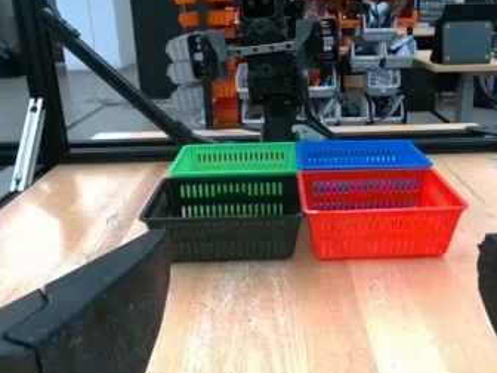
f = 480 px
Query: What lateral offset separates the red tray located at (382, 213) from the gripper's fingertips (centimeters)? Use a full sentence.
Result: Compared with the fingertips, the red tray located at (382, 213) sits off to the side by 8 cm to the right.
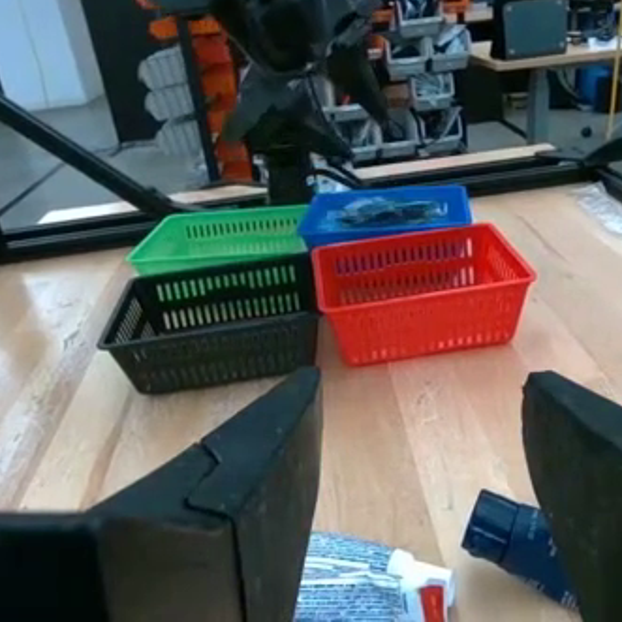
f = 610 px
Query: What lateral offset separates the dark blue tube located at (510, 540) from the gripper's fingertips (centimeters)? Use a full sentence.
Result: Compared with the fingertips, the dark blue tube located at (510, 540) sits off to the side by 5 cm to the right.
